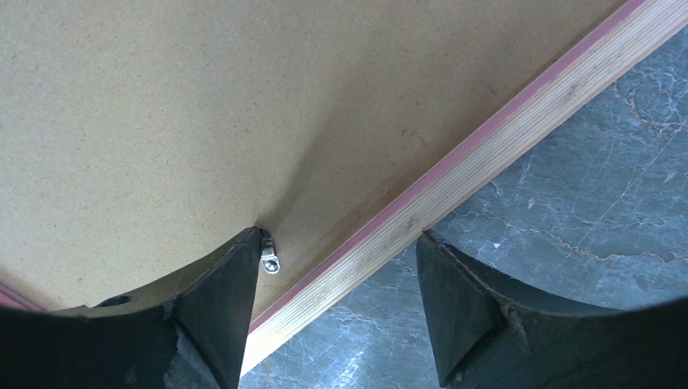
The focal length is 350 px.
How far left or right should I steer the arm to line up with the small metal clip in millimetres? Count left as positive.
+31
